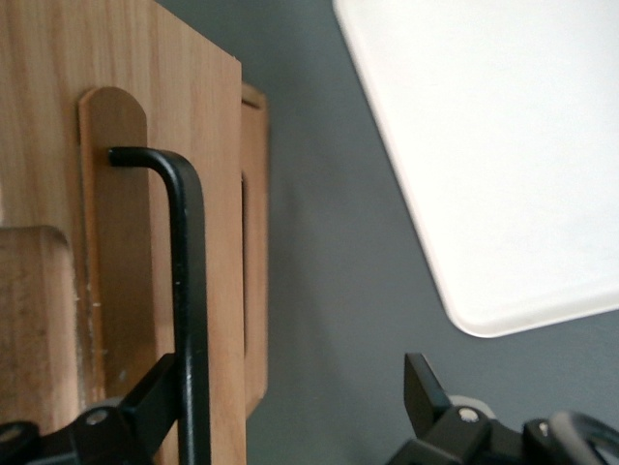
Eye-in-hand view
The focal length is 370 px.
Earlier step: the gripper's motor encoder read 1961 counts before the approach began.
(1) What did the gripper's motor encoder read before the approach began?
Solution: It read 1961 counts.
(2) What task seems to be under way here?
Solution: The gripper seems to be reaching for or pulling the black handle on the wooden piece.
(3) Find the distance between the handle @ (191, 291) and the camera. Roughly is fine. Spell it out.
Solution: Thirteen centimetres
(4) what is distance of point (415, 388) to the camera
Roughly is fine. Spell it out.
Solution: Twelve centimetres
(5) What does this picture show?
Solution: A black handle on a light wooden piece stands near black gripper fingers, with a white tray-like object with a rounded corner on a grey surface.
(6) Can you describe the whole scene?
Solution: On the left is a light wooden piece with a curved black handle, and a white, flat object with a rounded corner is at the upper right. The background is a plain grey surface. Black gripper parts reach in from the bottom edge.
